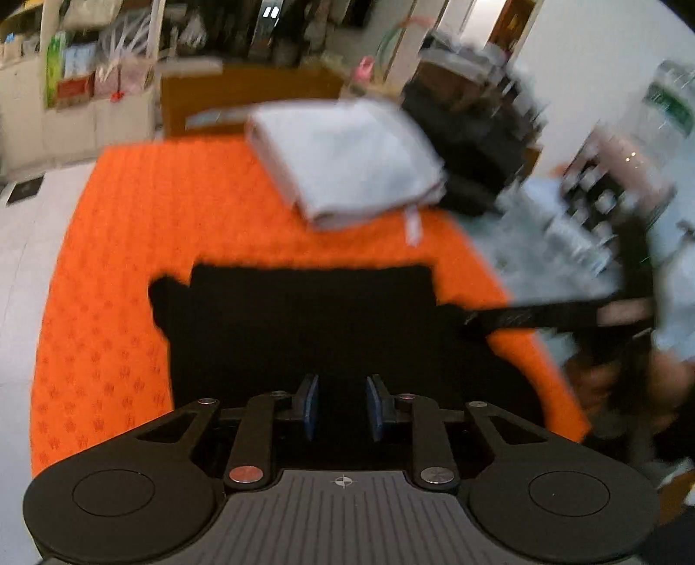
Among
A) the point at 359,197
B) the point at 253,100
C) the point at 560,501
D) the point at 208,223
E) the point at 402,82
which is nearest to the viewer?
the point at 560,501

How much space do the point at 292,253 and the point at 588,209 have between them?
2.631 feet

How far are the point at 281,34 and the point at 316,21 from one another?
0.749 metres

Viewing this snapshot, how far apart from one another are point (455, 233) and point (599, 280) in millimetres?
475

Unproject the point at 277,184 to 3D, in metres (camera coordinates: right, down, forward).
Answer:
(-0.093, -0.165, 0.431)

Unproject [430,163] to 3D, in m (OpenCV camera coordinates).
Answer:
(0.138, -0.219, 0.472)

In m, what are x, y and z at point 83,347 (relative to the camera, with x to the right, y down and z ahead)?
(-0.235, 0.041, 0.223)

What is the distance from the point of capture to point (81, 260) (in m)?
0.272

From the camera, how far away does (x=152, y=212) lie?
1.134 ft

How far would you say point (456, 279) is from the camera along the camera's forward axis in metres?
0.432

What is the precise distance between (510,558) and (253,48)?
579.5cm

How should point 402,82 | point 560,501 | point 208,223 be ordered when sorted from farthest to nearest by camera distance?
point 402,82 > point 208,223 > point 560,501

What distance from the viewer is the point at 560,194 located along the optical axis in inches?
28.68

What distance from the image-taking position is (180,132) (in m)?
0.494

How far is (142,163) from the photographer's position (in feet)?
1.320

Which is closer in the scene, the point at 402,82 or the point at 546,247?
the point at 546,247

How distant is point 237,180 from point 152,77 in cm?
195.5

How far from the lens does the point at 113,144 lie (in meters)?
1.554

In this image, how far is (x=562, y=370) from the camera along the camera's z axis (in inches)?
15.16

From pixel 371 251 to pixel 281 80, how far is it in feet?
1.590

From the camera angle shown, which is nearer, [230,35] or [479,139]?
[479,139]

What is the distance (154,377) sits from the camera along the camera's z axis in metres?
0.235

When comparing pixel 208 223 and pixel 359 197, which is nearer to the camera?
pixel 208 223
